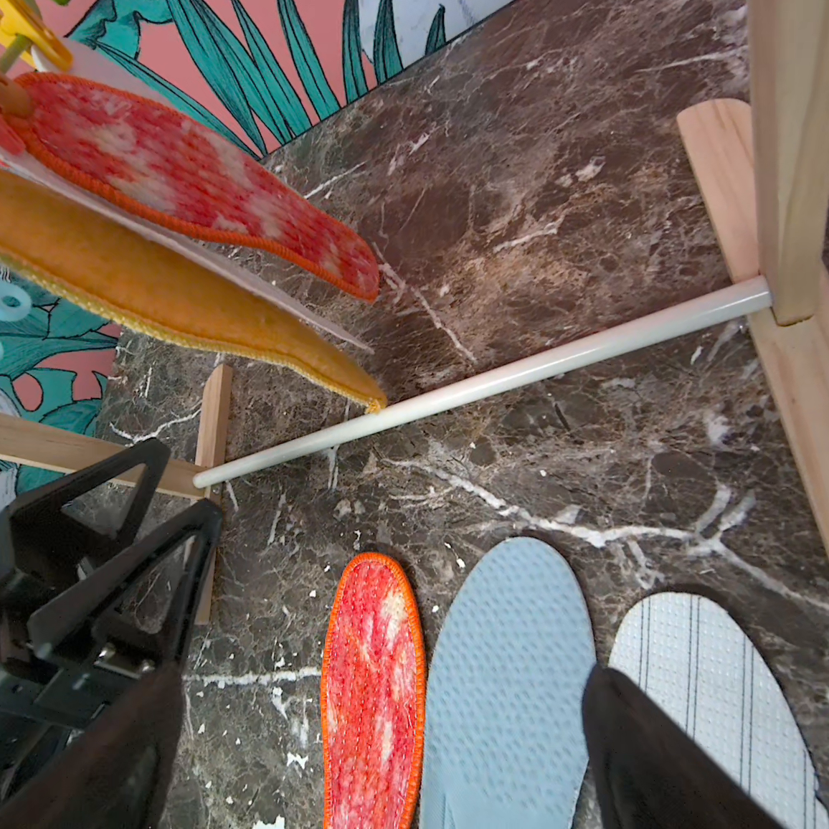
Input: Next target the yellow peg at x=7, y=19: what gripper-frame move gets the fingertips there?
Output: Left by 159 mm; up by 137 mm; forward by 189 mm.
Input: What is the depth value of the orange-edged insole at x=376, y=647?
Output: Roughly 290 mm.
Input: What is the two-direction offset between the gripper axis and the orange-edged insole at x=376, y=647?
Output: Left by 2 mm; down by 158 mm.
